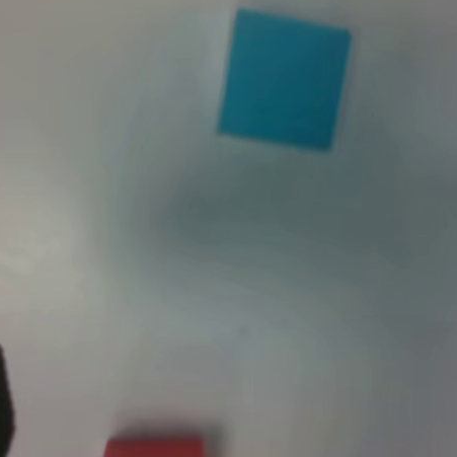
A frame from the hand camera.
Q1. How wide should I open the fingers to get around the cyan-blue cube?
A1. 0.039 meters.

